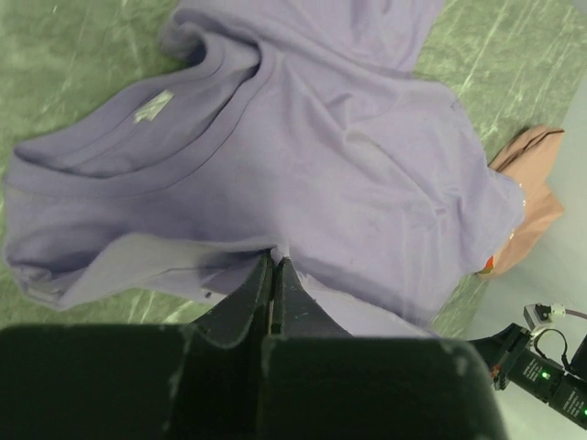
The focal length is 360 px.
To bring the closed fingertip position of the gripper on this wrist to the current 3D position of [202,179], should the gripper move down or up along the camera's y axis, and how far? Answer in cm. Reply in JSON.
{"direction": "up", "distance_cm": 5.4}

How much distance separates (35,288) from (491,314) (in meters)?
0.86

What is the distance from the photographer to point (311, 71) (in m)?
0.32

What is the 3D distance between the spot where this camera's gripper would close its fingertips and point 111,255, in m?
0.17

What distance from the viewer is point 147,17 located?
9.20 inches

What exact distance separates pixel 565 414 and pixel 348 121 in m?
0.50

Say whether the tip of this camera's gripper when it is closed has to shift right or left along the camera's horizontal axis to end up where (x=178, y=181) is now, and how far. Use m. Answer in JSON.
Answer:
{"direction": "left", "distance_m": 0.086}

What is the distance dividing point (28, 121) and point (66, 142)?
2.2 cm

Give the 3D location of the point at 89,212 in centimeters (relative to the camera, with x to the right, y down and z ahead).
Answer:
(-14.8, -0.7, 25.9)

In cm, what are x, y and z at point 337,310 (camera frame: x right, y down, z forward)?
(6.0, 11.6, 47.3)

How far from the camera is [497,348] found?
56.0 centimetres

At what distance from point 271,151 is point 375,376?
310mm

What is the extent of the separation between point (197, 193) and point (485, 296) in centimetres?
75.5

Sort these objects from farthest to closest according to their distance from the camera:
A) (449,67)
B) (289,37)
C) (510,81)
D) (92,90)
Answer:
(510,81)
(449,67)
(289,37)
(92,90)

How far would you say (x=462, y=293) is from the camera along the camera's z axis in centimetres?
72.7

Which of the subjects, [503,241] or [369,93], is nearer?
[369,93]

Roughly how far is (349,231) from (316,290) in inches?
3.22

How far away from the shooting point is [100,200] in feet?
0.85

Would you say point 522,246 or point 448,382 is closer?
point 448,382

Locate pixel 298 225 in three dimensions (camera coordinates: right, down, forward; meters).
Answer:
(0.007, 0.004, 0.382)

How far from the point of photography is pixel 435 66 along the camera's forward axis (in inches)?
16.18

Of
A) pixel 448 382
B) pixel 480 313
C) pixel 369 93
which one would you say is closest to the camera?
pixel 448 382

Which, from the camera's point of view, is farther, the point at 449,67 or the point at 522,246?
the point at 522,246

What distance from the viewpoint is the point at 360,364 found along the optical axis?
1.25 inches

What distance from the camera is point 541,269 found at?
729 mm

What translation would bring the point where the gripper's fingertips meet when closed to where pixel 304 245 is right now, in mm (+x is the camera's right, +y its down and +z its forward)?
(20, 8, 249)

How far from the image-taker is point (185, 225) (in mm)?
307
